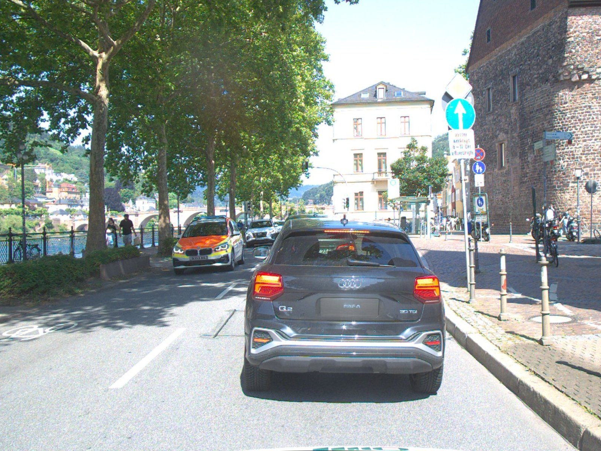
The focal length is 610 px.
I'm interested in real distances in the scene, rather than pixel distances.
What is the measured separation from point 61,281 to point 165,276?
4.66 meters

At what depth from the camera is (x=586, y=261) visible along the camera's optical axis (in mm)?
17229

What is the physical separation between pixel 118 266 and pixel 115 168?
2122 centimetres

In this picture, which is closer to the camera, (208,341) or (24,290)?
(208,341)

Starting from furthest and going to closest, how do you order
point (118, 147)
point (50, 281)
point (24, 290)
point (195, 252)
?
point (118, 147) → point (195, 252) → point (50, 281) → point (24, 290)

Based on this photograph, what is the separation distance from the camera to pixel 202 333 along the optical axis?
322 inches

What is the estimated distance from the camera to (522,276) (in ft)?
44.1

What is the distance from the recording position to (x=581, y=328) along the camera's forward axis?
703 centimetres

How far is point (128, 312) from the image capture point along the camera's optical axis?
1061cm

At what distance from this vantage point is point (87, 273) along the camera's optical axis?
1552cm

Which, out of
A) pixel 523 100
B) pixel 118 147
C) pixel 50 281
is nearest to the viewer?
pixel 50 281

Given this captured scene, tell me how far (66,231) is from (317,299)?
70.6 ft

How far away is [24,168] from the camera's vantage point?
793 inches

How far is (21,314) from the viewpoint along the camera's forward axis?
11.1m

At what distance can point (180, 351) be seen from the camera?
7.10 metres

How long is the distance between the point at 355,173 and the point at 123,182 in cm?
3345

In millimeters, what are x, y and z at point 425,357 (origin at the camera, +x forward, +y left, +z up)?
(4945, -1022, -1036)

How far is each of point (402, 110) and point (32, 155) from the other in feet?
166

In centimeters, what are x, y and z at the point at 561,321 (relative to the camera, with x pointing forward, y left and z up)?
(768, -336, -118)

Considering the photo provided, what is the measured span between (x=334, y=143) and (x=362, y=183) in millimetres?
5465

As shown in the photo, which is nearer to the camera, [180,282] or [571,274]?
[571,274]

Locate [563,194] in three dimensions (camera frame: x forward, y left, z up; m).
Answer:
(39.16, -17.32, 1.93)

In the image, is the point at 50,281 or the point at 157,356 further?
the point at 50,281
